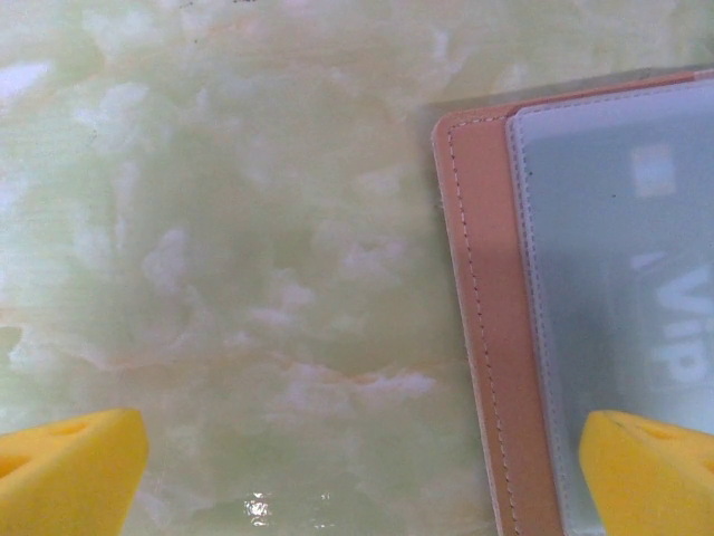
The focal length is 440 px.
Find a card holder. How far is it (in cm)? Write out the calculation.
Pixel: (521, 166)
Opposite edges: (465, 332), (706, 292)
Apparent span = sqrt((706 - 465)**2 + (332 - 292)**2) = 244 px
Actual span ~ 5.2 cm
Depth = focal length * actual span / apparent span = 440 * 5.2 / 244 = 9.4 cm
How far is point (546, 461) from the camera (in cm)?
10.0
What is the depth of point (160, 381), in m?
0.108
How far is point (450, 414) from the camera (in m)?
0.105
